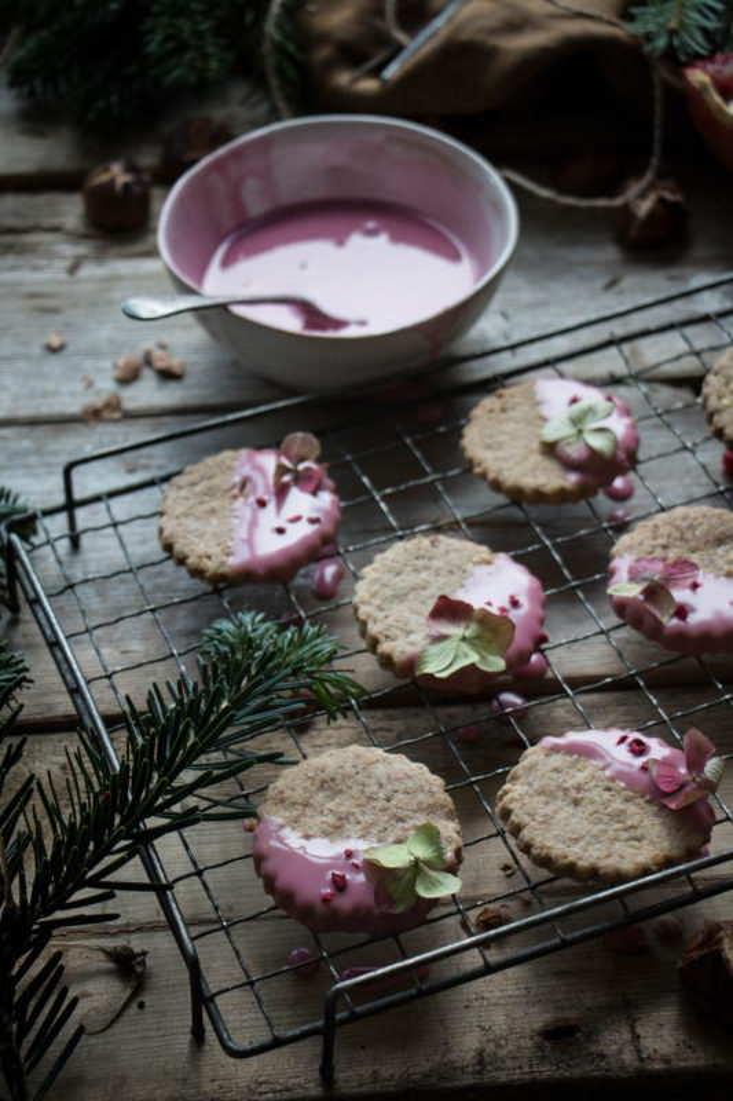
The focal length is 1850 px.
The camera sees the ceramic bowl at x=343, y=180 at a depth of 76 cm.
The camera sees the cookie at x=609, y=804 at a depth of 57 cm.
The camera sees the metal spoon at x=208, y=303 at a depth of 68 cm.
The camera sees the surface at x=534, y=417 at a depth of 68 cm.
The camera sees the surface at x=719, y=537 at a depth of 63 cm.
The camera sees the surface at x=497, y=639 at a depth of 60 cm.
